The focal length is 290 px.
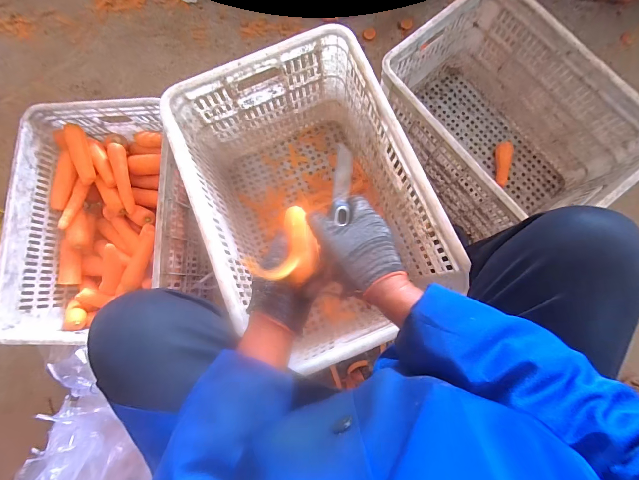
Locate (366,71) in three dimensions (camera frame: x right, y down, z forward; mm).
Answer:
(93, -333, 573)

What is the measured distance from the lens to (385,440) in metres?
0.214

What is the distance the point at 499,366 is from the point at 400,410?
104 mm

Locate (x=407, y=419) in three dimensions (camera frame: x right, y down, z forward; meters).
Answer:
(0.068, 0.137, 0.223)

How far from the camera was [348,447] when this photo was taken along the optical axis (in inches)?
8.77

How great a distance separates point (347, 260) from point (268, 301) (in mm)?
109

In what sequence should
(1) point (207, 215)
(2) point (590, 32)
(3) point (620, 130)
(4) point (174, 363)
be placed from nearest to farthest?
1. (4) point (174, 363)
2. (1) point (207, 215)
3. (3) point (620, 130)
4. (2) point (590, 32)

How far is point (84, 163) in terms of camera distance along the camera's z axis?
718 millimetres

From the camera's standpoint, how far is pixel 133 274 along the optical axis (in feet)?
2.193

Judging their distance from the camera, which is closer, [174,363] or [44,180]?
[174,363]

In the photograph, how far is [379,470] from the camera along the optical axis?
194 millimetres

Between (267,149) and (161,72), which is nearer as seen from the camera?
(267,149)

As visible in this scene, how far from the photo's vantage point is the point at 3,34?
990mm

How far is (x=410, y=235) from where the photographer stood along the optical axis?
2.280ft

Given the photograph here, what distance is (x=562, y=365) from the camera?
0.252 metres

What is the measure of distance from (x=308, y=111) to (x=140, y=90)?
0.626 metres

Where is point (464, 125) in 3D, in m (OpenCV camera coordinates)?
(0.441, -0.346, 0.880)

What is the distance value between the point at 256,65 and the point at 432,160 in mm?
457

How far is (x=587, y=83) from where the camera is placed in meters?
0.650

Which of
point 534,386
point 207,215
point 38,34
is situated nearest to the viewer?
point 534,386

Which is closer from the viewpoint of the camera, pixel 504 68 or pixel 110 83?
pixel 504 68

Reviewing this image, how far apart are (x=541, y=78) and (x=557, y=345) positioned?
2.524 ft

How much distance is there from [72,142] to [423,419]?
3.002ft
